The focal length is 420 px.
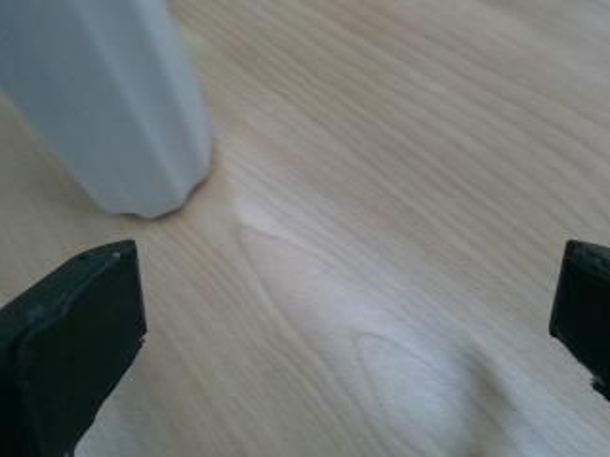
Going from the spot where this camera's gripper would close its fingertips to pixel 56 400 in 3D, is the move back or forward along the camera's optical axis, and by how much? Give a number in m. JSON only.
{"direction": "back", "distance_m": 0.053}

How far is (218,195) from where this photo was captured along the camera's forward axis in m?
0.159

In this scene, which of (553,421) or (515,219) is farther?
(515,219)

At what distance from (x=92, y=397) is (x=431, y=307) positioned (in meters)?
0.098

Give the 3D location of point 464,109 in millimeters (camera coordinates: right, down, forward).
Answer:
(67, -50, 173)

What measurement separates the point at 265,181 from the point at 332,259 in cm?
4.2

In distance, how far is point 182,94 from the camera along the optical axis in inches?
5.21

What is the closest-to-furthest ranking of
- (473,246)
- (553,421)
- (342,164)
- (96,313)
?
(96,313) < (553,421) < (473,246) < (342,164)

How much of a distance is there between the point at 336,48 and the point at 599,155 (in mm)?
122

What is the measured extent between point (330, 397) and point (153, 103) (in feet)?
0.329

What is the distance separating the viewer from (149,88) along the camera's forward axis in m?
0.119

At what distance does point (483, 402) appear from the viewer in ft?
0.377

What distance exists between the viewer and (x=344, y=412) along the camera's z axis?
11.7 centimetres

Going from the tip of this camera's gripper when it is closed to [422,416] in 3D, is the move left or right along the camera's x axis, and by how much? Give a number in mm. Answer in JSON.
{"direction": "right", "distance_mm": 22}

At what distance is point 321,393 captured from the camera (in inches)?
4.71

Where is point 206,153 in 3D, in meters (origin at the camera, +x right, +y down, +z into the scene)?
(-0.037, -0.028, 0.156)

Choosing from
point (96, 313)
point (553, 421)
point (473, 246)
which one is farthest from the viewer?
point (473, 246)

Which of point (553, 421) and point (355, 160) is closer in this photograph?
point (553, 421)

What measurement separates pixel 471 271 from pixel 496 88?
0.297 feet

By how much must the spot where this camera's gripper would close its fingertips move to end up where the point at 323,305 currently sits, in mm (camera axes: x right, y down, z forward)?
(-4, 18, 21)

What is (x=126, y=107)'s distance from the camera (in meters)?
0.117

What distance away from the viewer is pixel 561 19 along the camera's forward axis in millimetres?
198

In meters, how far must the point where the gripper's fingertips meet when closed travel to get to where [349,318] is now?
0.029

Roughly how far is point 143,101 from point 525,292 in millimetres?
130

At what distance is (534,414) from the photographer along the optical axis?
113mm

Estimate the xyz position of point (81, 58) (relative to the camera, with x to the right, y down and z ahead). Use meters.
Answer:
(-0.056, -0.043, 0.103)
